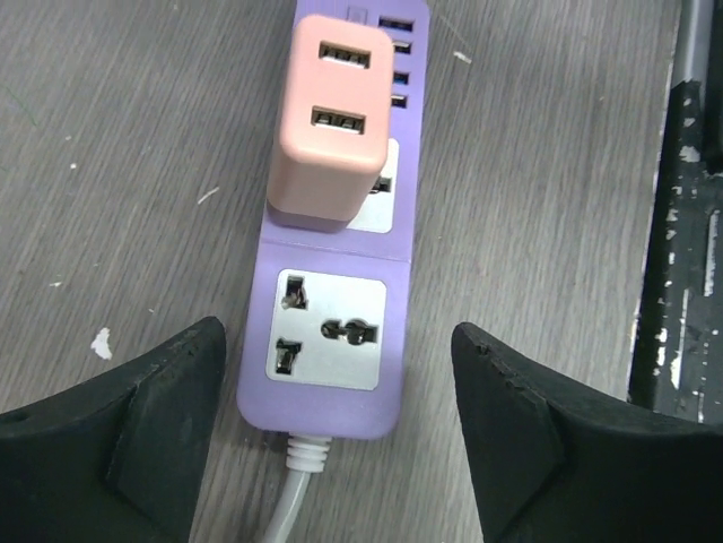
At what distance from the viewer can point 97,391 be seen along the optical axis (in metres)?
0.09

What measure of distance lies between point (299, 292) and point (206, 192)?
0.06m

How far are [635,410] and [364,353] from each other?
0.259ft

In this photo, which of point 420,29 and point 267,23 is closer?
point 420,29

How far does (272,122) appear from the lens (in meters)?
0.19

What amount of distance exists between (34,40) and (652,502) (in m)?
0.24

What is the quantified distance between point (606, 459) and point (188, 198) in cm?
16.0

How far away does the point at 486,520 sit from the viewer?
0.12 metres

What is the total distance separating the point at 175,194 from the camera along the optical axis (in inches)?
7.09

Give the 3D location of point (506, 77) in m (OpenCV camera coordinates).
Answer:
(0.063, -0.084, 0.215)

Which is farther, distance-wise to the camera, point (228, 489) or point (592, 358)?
point (592, 358)

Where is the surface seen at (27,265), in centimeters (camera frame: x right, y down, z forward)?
(-11.7, -0.2, 16.6)

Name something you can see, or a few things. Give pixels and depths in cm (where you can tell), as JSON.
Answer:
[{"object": "cord", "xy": [290, 498]}, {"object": "plug", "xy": [330, 119], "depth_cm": 11.7}, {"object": "purple strip", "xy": [319, 410], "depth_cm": 14.1}]

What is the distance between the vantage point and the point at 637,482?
5.7 cm

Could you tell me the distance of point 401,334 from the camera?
150mm

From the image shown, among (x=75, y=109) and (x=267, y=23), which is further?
(x=267, y=23)

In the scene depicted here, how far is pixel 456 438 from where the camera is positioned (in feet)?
0.58

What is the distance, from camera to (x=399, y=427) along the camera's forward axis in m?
0.17
